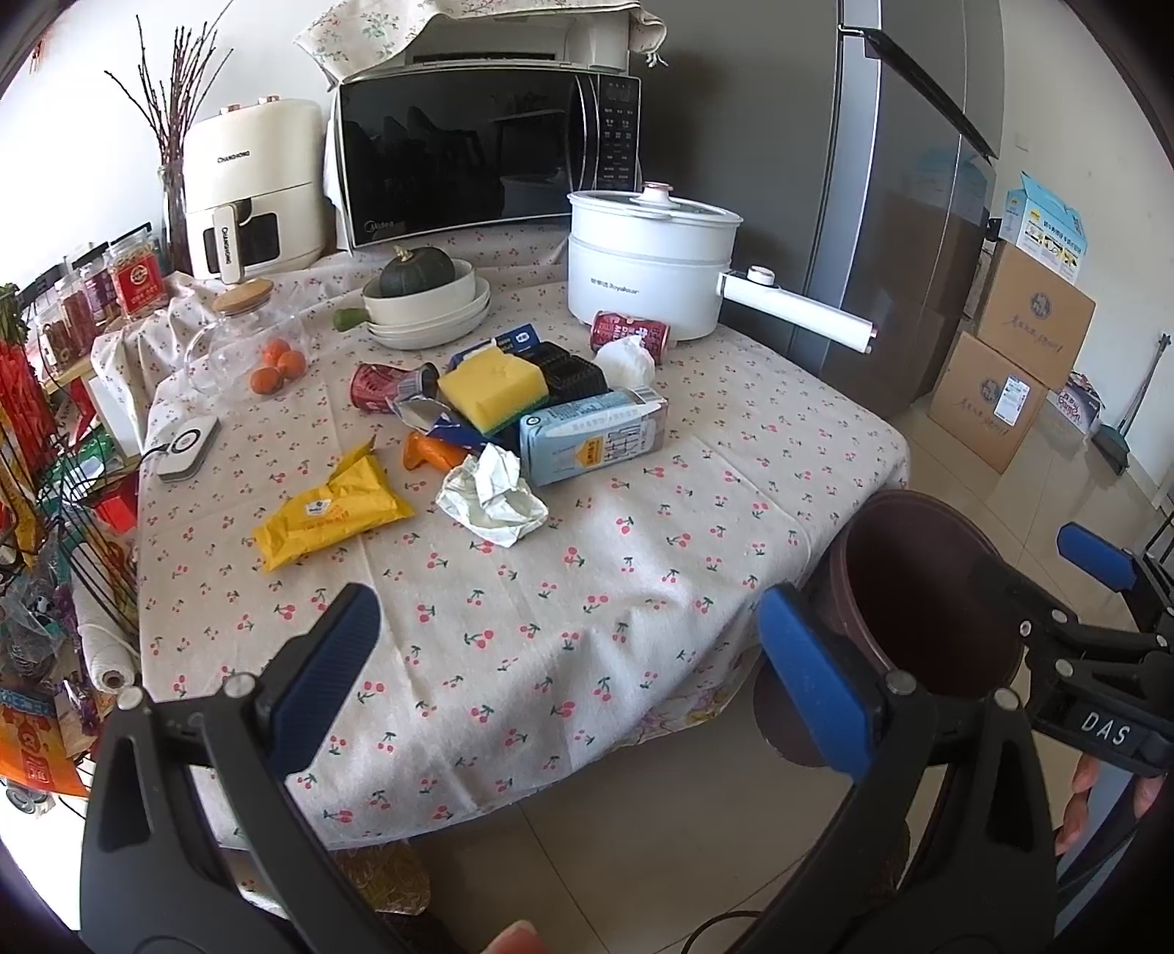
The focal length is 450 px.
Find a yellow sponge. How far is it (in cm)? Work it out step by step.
Pixel: (491, 385)
Opposite edges: (457, 409), (531, 363)
Size in the image = sqrt((531 - 457)**2 + (409 - 363)**2) = 87 px
Real size ~ 6.6 cm
Depth = focal length * real size / size in the image = 450 * 6.6 / 87 = 34.1 cm
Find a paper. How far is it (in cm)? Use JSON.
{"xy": [486, 494], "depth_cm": 29.0}
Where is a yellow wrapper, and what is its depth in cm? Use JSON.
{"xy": [356, 501], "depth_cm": 31.7}
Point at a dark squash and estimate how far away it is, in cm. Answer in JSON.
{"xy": [417, 269], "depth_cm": 50.0}
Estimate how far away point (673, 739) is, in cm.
47.2
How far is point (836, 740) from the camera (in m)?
0.06
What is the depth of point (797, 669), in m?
0.09
